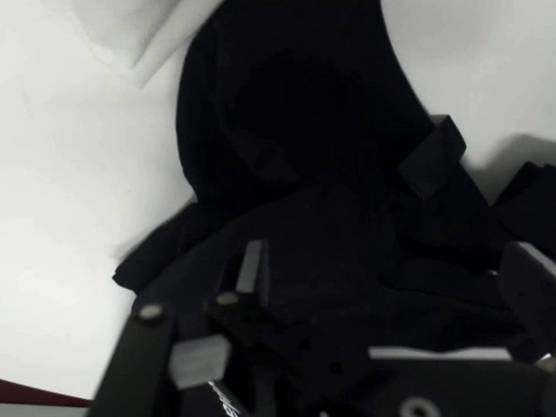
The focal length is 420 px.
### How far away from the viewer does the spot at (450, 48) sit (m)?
0.195

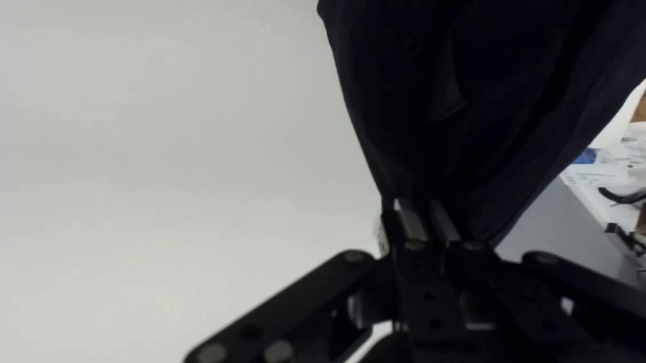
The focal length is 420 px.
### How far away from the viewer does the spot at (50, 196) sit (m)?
0.641

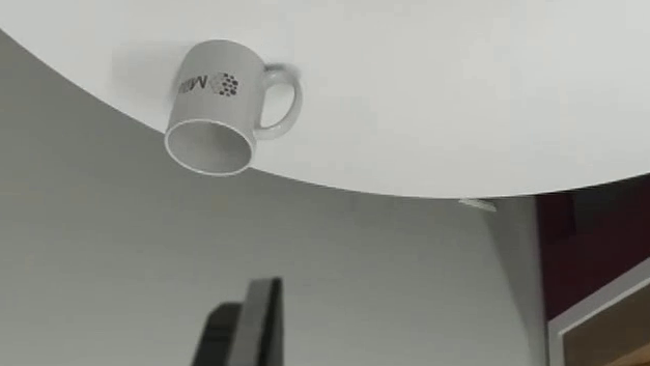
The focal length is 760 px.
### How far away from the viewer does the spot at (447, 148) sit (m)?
0.777

